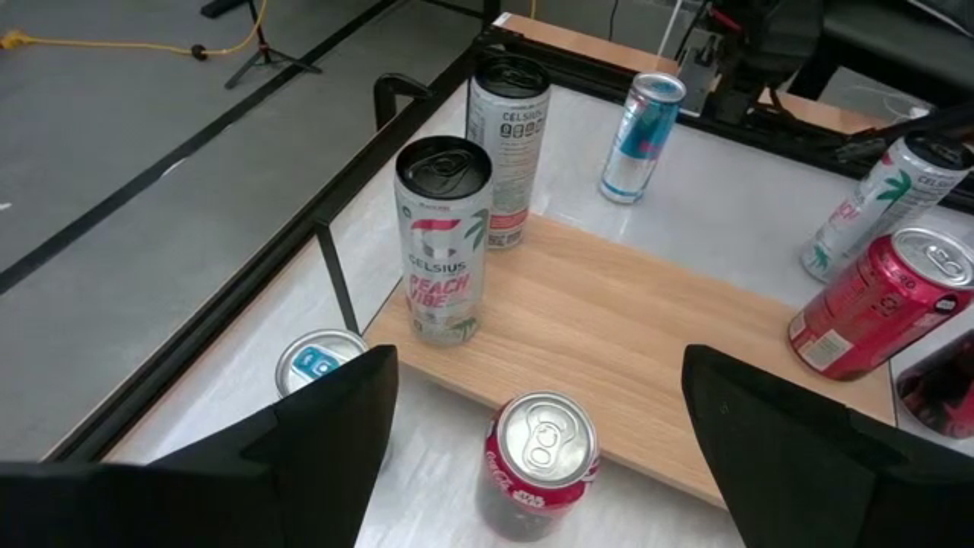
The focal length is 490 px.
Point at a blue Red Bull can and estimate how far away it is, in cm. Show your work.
Location: (658, 92)
Edges: (617, 202), (664, 73)
Size in pixels = √((664 - 617)² + (202 - 73)²) = 137 px
Actual size ≈ 14.0 cm
Distance from the camera = focal length × actual size / size in pixels = 490 × 14.0 / 137 = 50.1 cm
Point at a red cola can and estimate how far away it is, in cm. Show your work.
Location: (539, 466)
Edges: (484, 457), (592, 477)
Size in pixels = √((592 - 484)² + (477 - 457)²) = 110 px
Actual size ≈ 5.8 cm
Distance from the camera = focal length × actual size / size in pixels = 490 × 5.8 / 110 = 25.8 cm
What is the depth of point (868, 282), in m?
0.329
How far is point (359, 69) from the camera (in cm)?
223.7
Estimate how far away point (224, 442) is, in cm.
6.3
